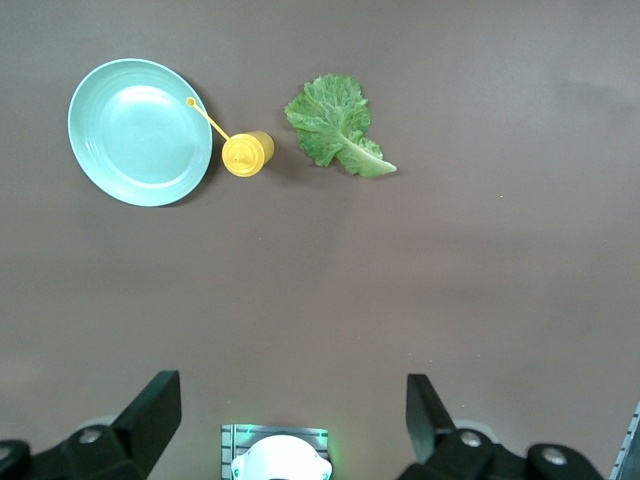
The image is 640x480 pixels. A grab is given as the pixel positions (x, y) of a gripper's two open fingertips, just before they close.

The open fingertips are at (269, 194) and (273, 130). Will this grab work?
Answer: No

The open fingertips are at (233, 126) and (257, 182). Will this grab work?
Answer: Yes

